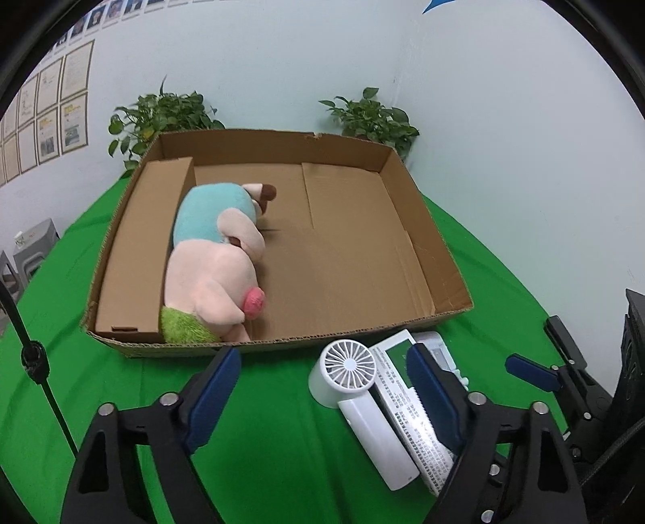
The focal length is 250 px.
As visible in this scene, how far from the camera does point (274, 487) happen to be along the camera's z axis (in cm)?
18.7

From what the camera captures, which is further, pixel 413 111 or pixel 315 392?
pixel 413 111

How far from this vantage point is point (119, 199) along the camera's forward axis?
54.8 centimetres

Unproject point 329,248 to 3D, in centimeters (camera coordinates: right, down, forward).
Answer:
(1.2, -4.5, 41.5)

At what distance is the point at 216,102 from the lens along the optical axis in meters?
1.034

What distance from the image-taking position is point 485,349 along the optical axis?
0.370 meters

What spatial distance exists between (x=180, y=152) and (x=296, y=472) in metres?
0.565

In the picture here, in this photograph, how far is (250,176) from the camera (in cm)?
46.0

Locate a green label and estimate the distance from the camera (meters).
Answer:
(403,407), 0.245 meters

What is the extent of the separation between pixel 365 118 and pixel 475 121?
579 mm

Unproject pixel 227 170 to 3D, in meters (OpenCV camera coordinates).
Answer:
(-0.195, -0.215, 0.454)

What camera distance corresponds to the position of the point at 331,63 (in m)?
1.020

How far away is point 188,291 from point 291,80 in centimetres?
136.0

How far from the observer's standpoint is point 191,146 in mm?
404

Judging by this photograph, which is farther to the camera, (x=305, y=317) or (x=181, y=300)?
(x=305, y=317)

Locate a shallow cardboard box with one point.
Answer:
(403,322)

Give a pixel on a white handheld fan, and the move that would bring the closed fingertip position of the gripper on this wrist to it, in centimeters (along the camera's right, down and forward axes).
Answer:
(348, 372), offset (2.6, 6.4, 10.8)

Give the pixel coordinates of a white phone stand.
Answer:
[437, 348]

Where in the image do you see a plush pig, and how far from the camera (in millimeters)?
[213, 258], 251 millimeters

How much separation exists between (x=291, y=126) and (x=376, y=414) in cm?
145.1

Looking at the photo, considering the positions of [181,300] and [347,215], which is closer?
[181,300]

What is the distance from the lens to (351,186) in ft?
1.701
